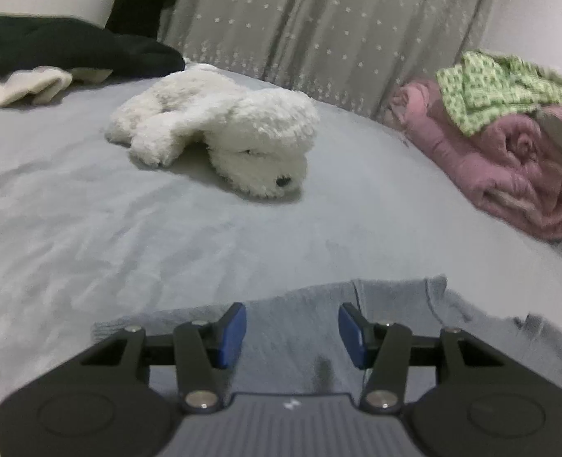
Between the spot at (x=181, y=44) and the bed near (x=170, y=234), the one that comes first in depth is the bed near (x=170, y=234).
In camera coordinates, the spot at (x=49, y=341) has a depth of 12 centimetres.
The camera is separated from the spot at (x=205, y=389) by 6 centimetres.
